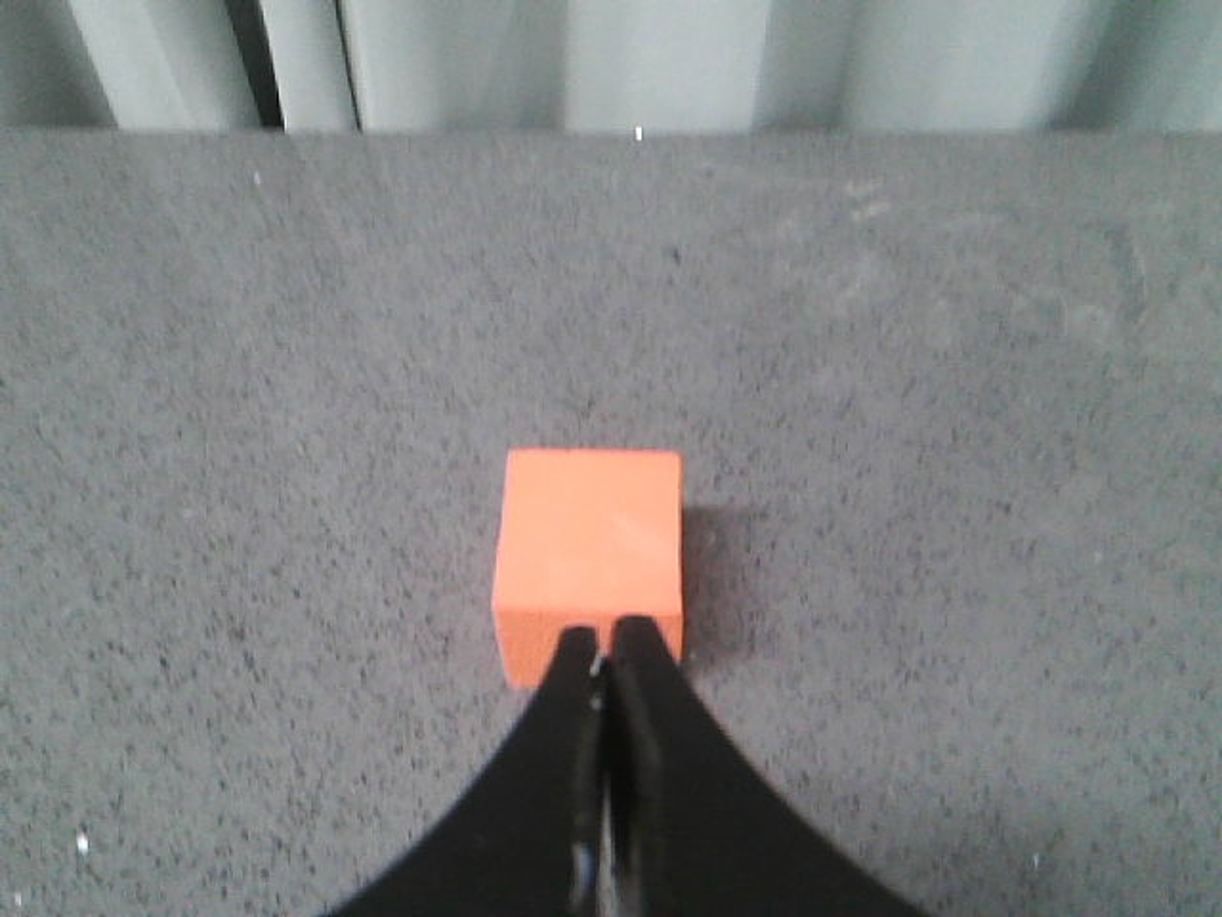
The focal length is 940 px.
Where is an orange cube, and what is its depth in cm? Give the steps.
Pixel: (587, 553)
Opposite edges: (497, 567), (678, 567)
Span in the image = 678 - 497 = 181 px
Actual span: about 5.6 cm
Distance = focal length * actual span / span in the image = 940 * 5.6 / 181 = 29.1 cm
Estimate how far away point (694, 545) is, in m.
0.369
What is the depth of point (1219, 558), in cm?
36.4
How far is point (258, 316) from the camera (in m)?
0.452
